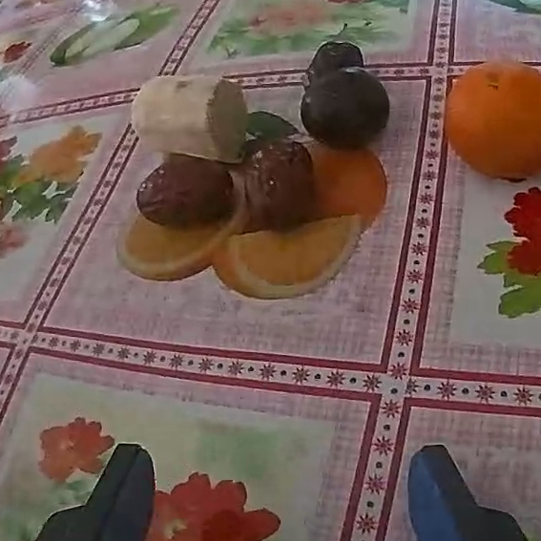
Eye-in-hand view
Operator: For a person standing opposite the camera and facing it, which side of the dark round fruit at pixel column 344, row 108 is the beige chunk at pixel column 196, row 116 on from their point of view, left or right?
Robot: right
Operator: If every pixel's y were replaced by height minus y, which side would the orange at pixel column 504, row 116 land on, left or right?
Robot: right
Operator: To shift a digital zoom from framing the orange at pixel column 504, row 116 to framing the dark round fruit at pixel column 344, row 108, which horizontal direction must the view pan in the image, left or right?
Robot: left
